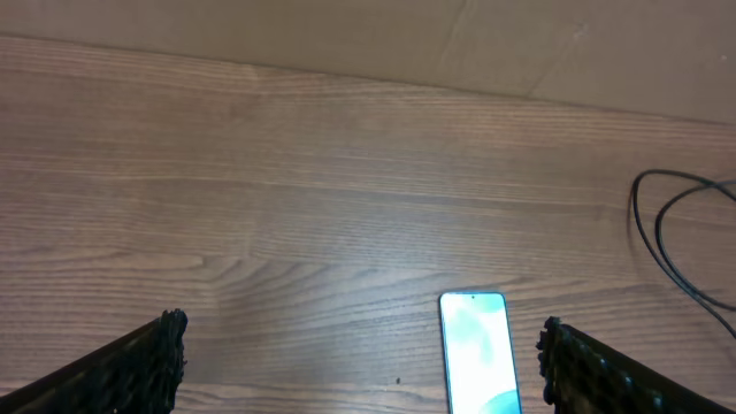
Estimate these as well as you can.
the surface at x=572, y=335 depth (from camera)	8.8 cm.
the surface at x=196, y=230 camera range	40.3 cm.
the surface at x=513, y=96 camera range	52.9 cm.
the surface at x=263, y=147 ↔ the surface at x=148, y=347 distance	39.0 cm.
range to the surface at x=184, y=166	42.6 cm.
